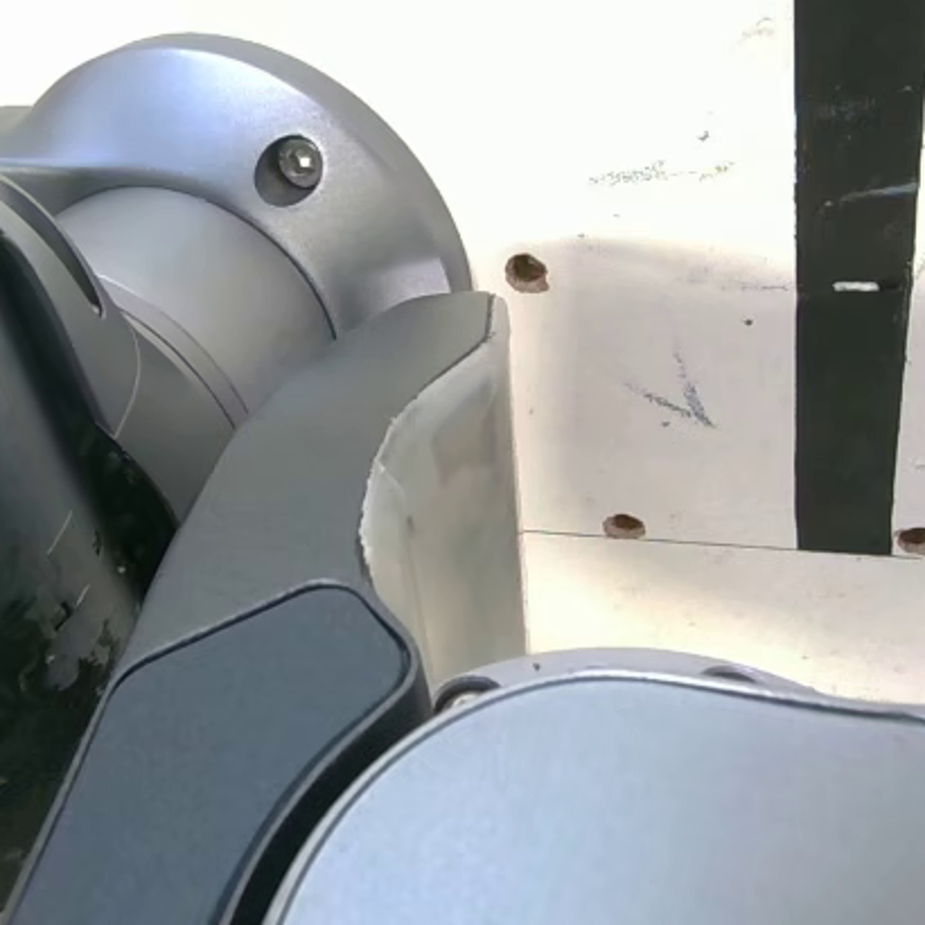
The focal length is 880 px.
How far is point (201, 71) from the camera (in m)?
0.162
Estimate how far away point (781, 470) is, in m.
0.192
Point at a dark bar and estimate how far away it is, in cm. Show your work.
Pixel: (862, 183)
Opposite edges: (795, 198), (917, 198)
Size in pixels = 917 - 795 = 122 px
Real size: about 2.0 cm
Distance = focal length * real size / size in pixels = 880 * 2.0 / 122 = 14.4 cm
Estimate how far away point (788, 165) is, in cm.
15.4
